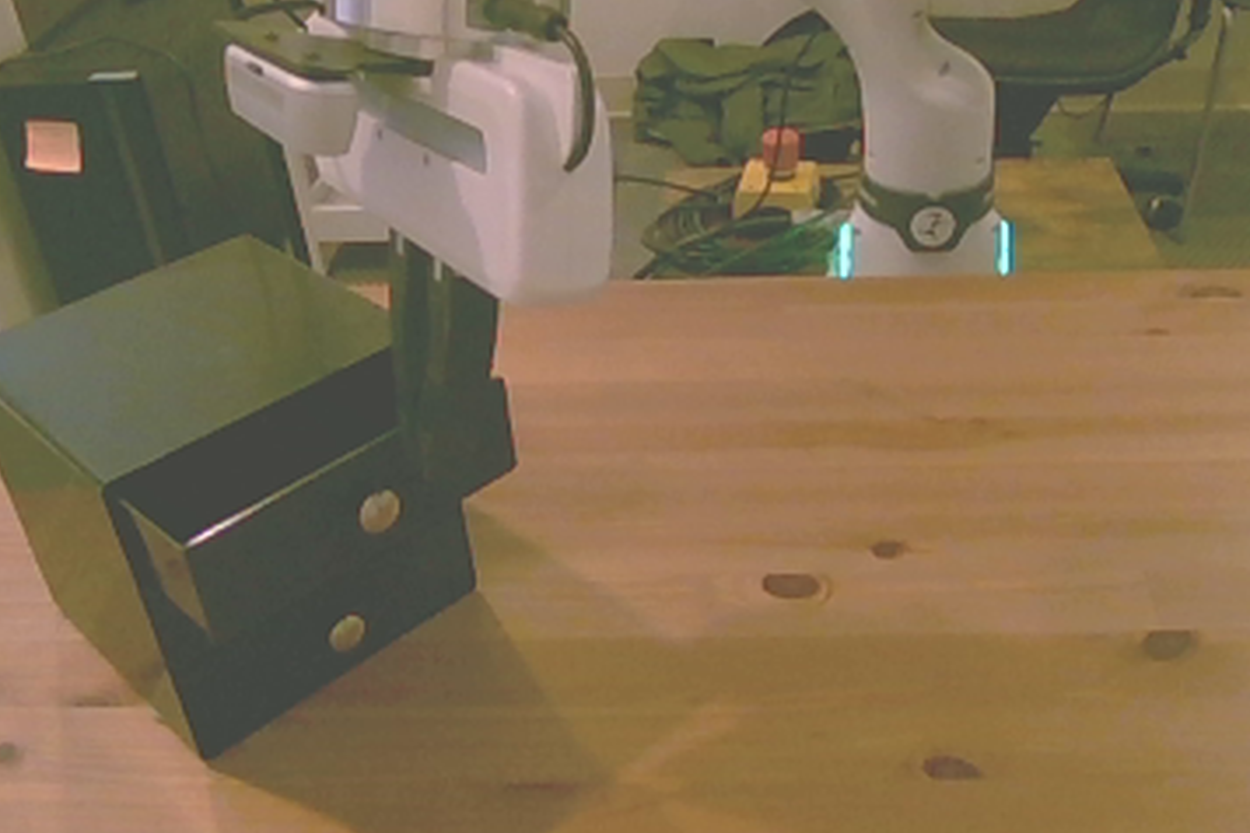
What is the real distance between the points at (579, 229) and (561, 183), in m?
0.02
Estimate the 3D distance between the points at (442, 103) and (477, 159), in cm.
2.8
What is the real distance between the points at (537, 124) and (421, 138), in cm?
7.9
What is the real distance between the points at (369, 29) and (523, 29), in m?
0.06
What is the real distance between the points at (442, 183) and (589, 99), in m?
0.08
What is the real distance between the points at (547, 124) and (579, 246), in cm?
4.1
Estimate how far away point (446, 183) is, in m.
0.47
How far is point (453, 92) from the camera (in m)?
0.46
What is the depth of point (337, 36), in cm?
51.2
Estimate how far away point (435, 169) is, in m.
0.48
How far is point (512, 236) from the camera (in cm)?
43.4
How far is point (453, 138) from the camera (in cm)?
46.9
